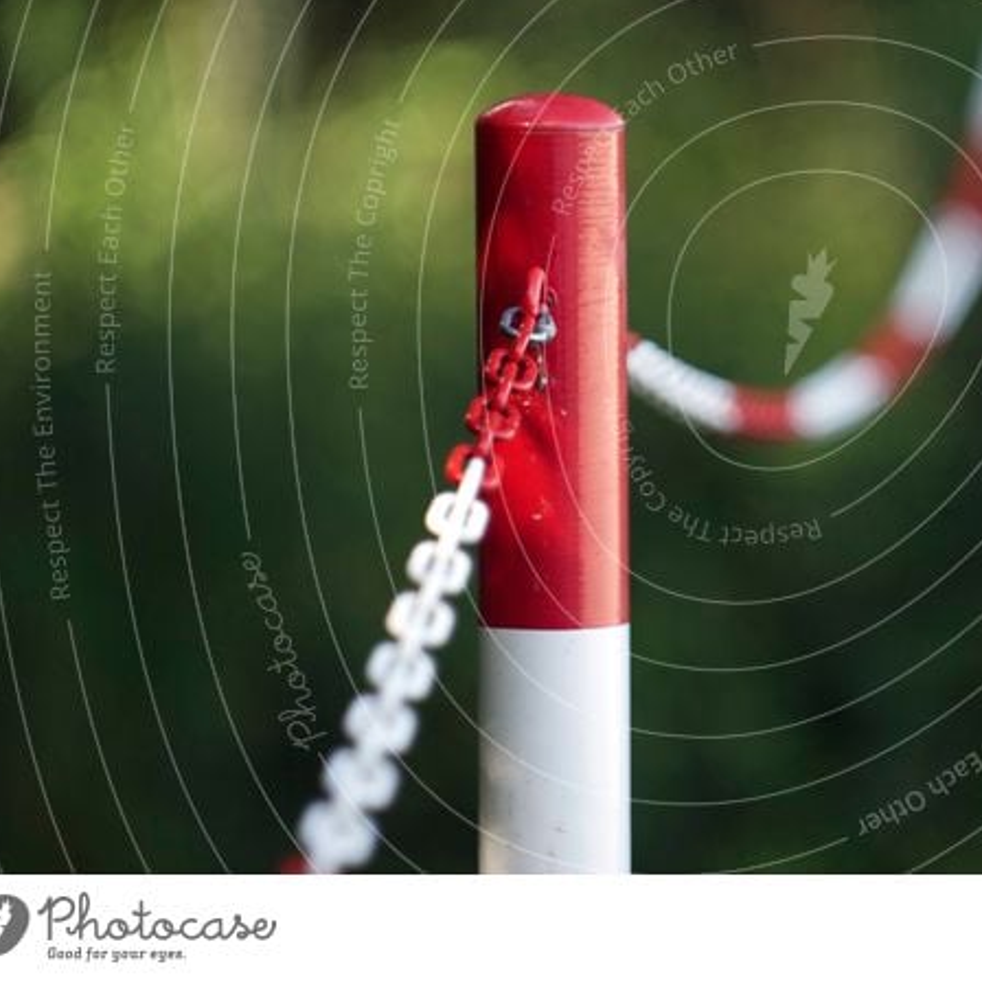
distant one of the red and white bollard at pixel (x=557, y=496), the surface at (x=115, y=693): The surface at (x=115, y=693).
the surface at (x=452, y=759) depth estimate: 178 cm.
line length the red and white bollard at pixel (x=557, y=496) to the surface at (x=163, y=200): 56 cm.
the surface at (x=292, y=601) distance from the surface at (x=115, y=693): 11 cm.
